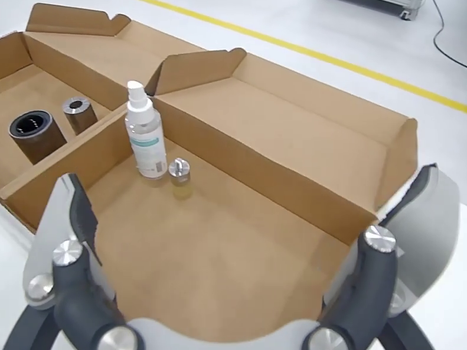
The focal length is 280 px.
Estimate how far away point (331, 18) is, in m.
2.345
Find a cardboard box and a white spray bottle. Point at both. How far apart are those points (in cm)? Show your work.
Cardboard box: at (294, 161), depth ≈ 33.5 cm
White spray bottle: at (141, 120), depth ≈ 30.8 cm
Gap across the image ≈ 17.7 cm
Depth gap = 33.5 − 30.8 = 2.7 cm
Distance = √(gap across the image² + depth gap²) = √(17.7² + 2.7²) = 17.9 cm
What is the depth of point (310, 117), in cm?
47.6
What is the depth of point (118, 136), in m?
0.376
